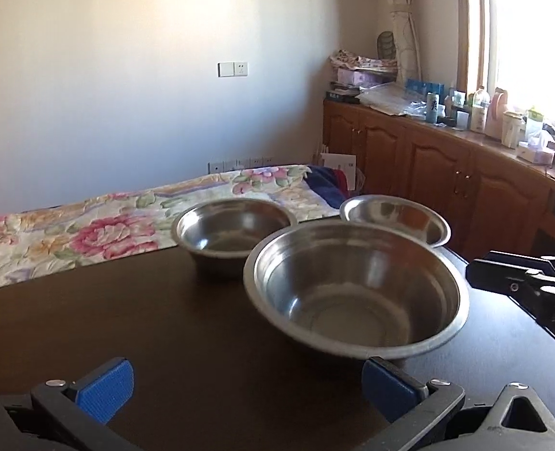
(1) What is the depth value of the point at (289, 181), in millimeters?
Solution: 1353 millimeters
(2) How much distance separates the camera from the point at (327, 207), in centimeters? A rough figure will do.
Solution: 118 centimeters
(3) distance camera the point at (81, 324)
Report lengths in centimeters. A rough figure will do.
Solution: 28 centimeters
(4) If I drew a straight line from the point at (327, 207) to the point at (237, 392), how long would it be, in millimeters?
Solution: 987 millimeters
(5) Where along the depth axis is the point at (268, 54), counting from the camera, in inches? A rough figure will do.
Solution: 76 inches
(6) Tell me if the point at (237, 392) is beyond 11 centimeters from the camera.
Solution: yes
